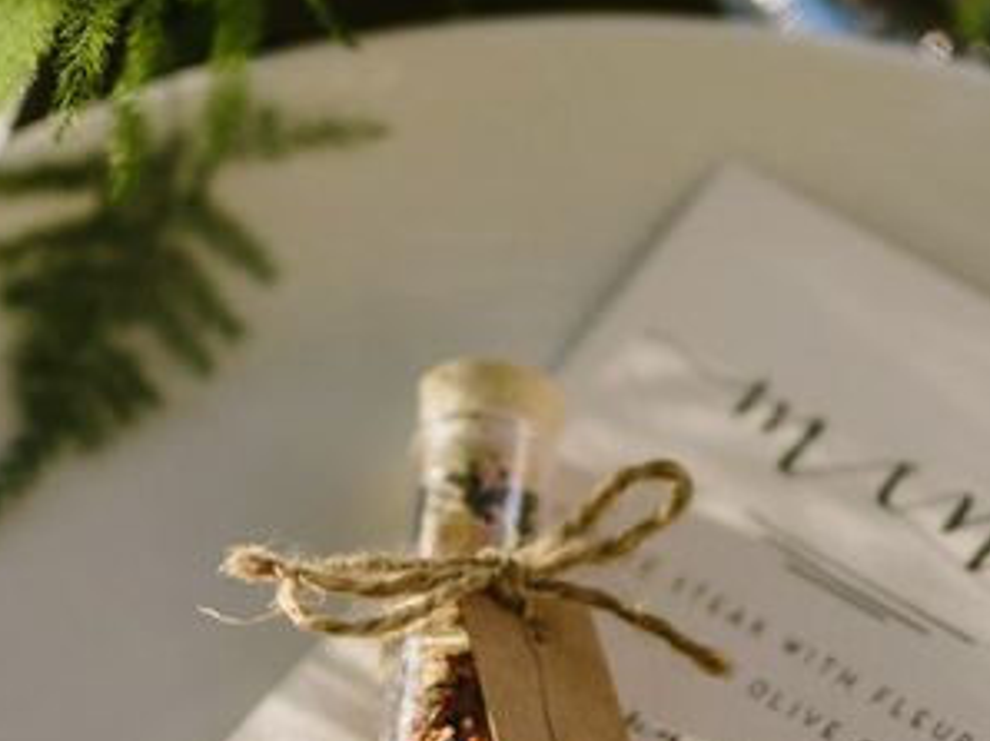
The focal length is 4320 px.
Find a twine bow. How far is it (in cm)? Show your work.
Location: (480, 573)
Endpoints: (234, 579), (686, 506)
Size in pixels = sqrt((686 - 234)^2 + (579 - 506)^2) = 458 px
Actual size: about 5.0 cm
Depth = focal length * actual size / size in pixels = 4320 * 5.0 / 458 = 47.2 cm
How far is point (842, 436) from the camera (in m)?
0.498
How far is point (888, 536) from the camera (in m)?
0.490
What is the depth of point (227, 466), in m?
0.502
